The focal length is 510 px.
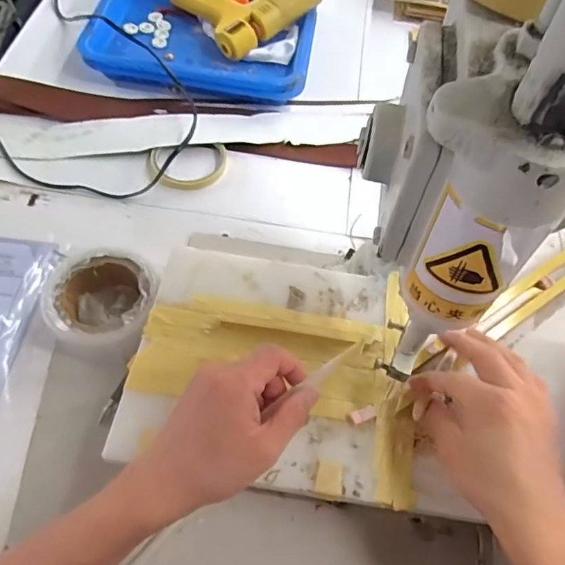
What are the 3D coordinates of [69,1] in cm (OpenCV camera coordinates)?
(-29.6, -39.2, 74.4)

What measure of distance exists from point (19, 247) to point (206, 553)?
35.4cm

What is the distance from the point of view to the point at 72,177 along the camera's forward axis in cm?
59.1

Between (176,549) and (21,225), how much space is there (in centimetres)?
36.2

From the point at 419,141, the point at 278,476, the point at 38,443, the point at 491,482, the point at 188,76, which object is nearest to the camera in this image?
the point at 419,141

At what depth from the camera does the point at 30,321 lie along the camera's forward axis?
1.632 ft

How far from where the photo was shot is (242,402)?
1.111 feet

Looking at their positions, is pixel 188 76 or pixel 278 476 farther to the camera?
pixel 188 76

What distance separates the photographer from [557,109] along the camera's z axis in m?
0.182

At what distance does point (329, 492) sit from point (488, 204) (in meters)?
0.255

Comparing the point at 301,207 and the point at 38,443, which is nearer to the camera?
the point at 38,443

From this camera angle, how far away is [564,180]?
191 mm

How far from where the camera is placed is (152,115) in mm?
640

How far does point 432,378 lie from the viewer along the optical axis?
0.377 metres

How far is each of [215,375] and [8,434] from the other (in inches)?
8.76

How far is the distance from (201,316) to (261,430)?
0.137 meters

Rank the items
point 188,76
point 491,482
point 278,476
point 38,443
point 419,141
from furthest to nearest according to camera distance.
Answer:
point 188,76
point 38,443
point 278,476
point 491,482
point 419,141

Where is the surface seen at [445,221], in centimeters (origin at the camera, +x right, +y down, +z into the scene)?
(7.8, -2.9, 24.1)

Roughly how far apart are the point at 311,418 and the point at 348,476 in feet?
0.169

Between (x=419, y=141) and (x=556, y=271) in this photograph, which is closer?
(x=419, y=141)

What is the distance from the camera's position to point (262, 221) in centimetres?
58.6

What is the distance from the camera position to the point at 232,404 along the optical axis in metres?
0.337

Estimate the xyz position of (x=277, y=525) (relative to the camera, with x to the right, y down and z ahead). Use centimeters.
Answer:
(-0.4, 19.8, 41.5)
